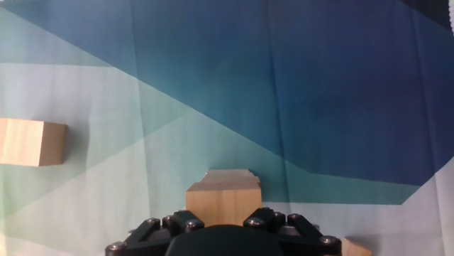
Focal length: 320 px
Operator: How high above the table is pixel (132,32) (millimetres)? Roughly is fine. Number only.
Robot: 0
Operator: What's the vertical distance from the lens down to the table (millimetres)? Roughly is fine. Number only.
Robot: 478
